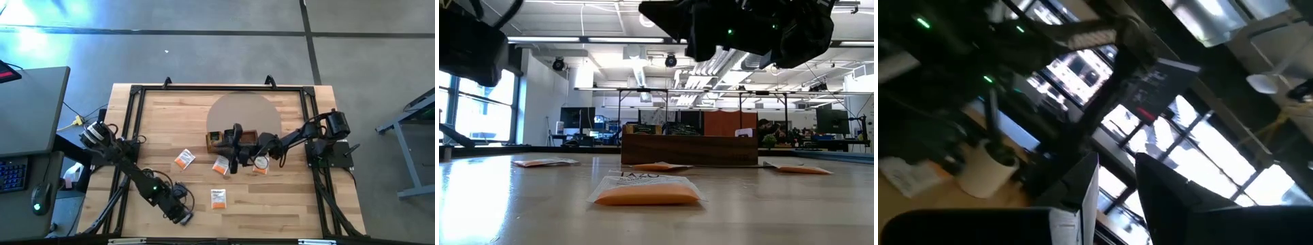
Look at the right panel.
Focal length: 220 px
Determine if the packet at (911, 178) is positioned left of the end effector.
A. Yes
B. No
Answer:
A
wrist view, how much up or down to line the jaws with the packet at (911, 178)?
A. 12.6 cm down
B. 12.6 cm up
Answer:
A
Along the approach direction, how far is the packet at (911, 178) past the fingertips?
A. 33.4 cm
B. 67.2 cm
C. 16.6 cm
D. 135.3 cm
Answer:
C
